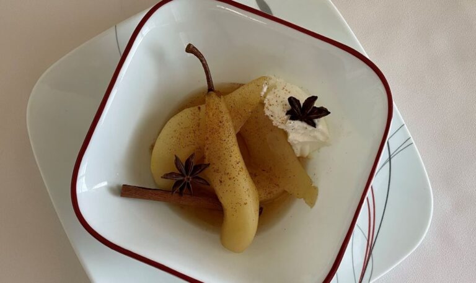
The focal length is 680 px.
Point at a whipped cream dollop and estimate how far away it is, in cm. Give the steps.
Location: (294, 128)
Opposite edges: (270, 82), (315, 150)
Apparent size = √((315 − 270)² + (150 − 82)²) = 82 px
Real size ≈ 5.3 cm
Distance from the camera = focal length × real size ÷ apparent size = 680 × 5.3 ÷ 82 = 44.0 cm
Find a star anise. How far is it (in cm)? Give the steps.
Location: (186, 174)
Opposite edges: (171, 186), (209, 163)
Apparent size = √((209 − 171)² + (186 − 163)²) = 44 px
Real size ≈ 2.7 cm
Distance from the camera = focal length × real size ÷ apparent size = 680 × 2.7 ÷ 44 = 41.7 cm
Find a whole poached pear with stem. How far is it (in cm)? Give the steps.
Location: (228, 168)
Opposite edges: (191, 44), (245, 248)
Apparent size = √((245 − 191)² + (248 − 44)²) = 211 px
Real size ≈ 13.1 cm
Distance from the camera = focal length × real size ÷ apparent size = 680 × 13.1 ÷ 211 = 42.2 cm
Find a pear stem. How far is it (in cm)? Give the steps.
Location: (203, 64)
Opposite edges: (190, 43), (214, 90)
Apparent size = √((214 − 190)² + (90 − 43)²) = 53 px
Real size ≈ 3.2 cm
Distance from the camera = focal length × real size ÷ apparent size = 680 × 3.2 ÷ 53 = 41.1 cm
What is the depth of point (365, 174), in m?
0.392
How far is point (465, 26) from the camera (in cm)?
50.2
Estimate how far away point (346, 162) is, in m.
0.414
